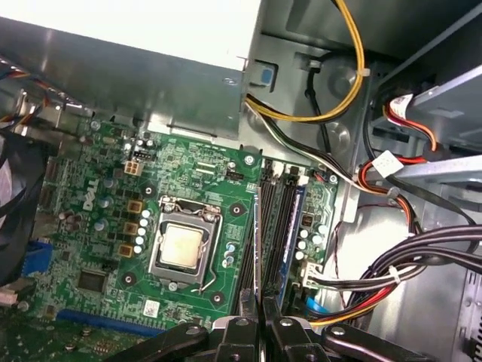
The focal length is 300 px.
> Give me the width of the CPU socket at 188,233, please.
50 mm
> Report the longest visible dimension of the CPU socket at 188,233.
72 mm
